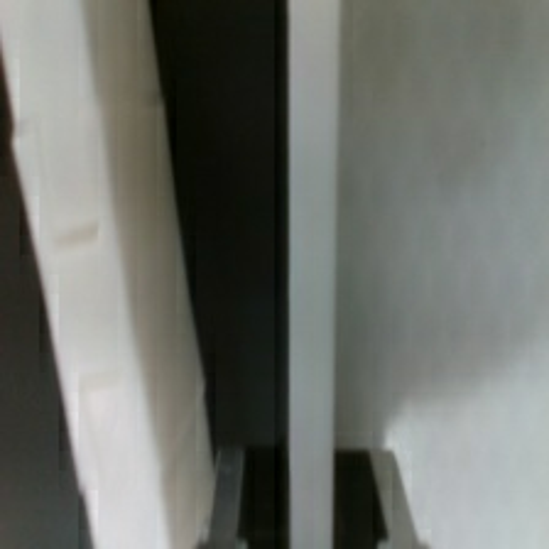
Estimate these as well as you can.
Looking at this photo, what's the depth of point (x=202, y=253)? In m, please. Tell me briefly.
I'd estimate 0.114 meters.
Point (x=251, y=67) closer than 0.04 meters to the lens? (Y/N)
N.
Range to point (x=503, y=329)? In m, please. Tell me briefly.
Maybe 0.077 meters.
quick check: point (x=219, y=82) or point (x=476, y=192) closer to cam? Tell me briefly.
Point (x=476, y=192).
